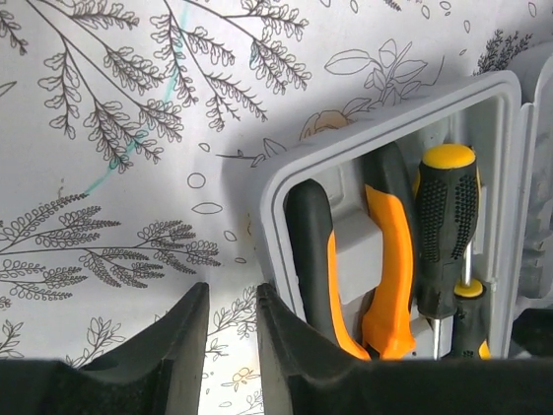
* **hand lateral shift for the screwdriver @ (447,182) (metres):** right by 0.082
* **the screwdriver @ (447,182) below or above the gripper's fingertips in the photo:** above
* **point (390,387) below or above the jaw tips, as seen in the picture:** below
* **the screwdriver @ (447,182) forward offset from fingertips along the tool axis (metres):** 0.027
